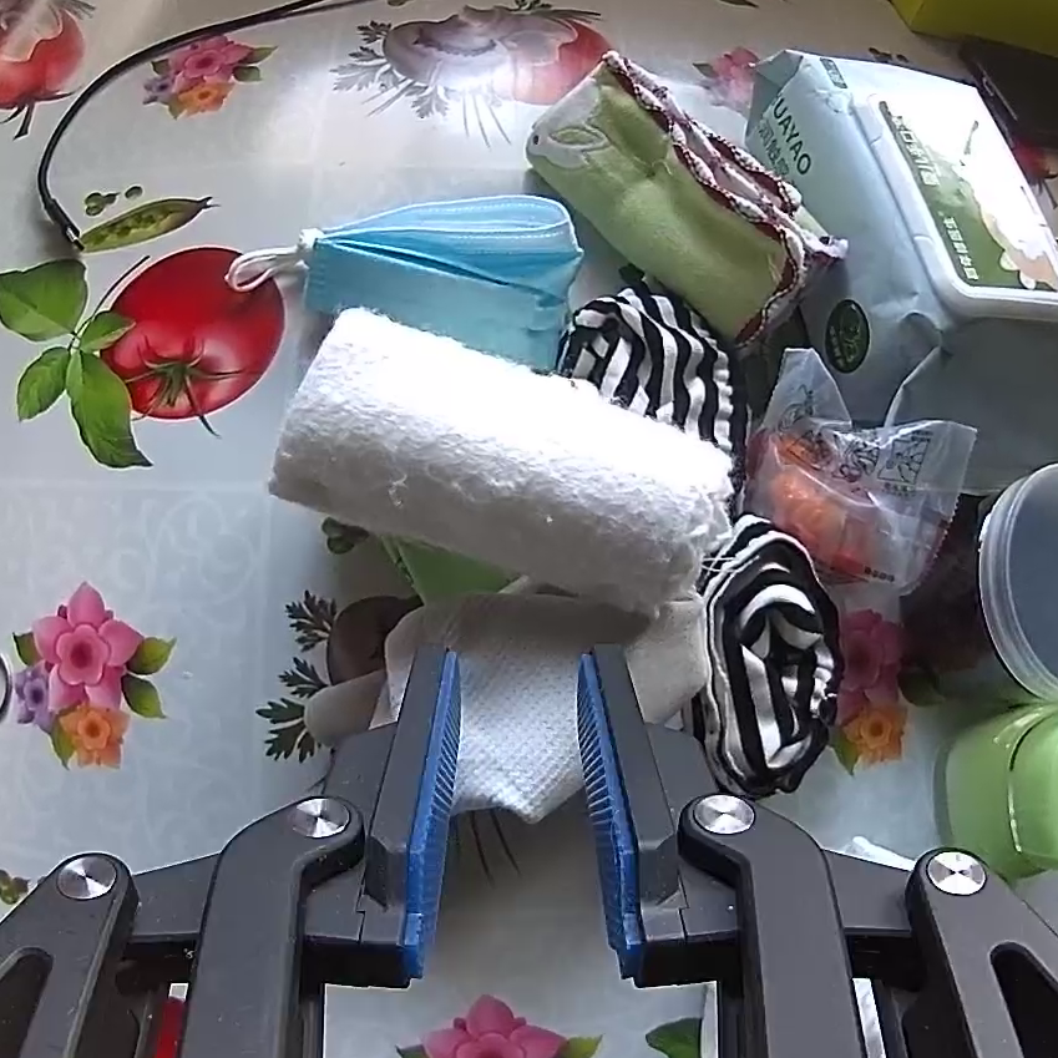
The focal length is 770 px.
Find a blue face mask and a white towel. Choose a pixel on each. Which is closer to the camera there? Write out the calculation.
Blue face mask: pixel (477, 271), depth ≈ 22.8 cm
White towel: pixel (408, 434), depth ≈ 16.8 cm
Compare the depths: 16.8 < 22.8
Closer to the camera: white towel
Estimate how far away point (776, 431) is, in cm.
22.0
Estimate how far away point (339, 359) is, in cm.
17.4
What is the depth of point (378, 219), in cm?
23.4
